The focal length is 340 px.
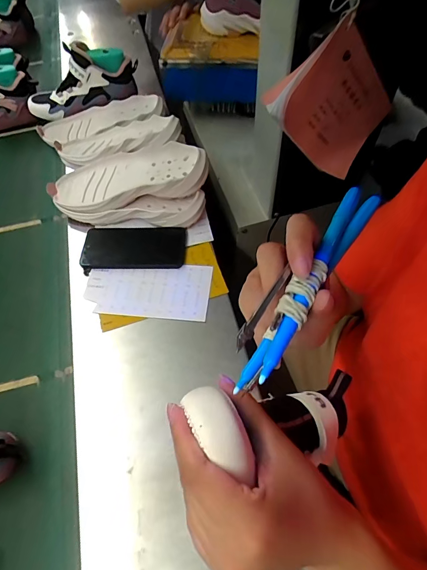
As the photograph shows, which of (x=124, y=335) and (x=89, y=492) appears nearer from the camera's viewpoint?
(x=89, y=492)

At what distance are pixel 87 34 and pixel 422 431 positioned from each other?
230.0 cm

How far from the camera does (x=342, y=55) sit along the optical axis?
0.407 m

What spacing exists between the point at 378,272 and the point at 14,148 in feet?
2.424

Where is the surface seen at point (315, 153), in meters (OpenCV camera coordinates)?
(0.142, -0.184, 0.480)

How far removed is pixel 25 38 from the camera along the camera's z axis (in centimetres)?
90.6

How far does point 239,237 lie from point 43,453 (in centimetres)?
47.2

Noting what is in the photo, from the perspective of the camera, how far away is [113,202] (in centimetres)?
56.1

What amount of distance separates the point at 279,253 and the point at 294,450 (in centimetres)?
12.8

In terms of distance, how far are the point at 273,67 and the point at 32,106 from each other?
1.625 feet

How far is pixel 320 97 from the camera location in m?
0.428

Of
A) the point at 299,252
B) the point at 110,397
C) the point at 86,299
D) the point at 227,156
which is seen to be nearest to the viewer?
the point at 299,252

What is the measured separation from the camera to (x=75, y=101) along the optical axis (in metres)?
0.691

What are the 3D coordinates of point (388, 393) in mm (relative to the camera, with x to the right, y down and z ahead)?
(177, 110, 349)

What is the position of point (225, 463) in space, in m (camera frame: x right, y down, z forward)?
(0.007, 0.101, 0.194)

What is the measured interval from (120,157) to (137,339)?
0.312 m

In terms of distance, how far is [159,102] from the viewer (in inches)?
26.62

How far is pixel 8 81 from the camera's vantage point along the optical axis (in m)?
0.710

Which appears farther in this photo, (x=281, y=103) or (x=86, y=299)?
(x=86, y=299)

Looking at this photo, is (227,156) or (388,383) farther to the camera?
(227,156)

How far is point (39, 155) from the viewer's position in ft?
2.269

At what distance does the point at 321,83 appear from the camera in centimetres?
41.6

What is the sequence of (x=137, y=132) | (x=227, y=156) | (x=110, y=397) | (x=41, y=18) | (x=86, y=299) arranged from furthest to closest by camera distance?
1. (x=41, y=18)
2. (x=227, y=156)
3. (x=137, y=132)
4. (x=86, y=299)
5. (x=110, y=397)
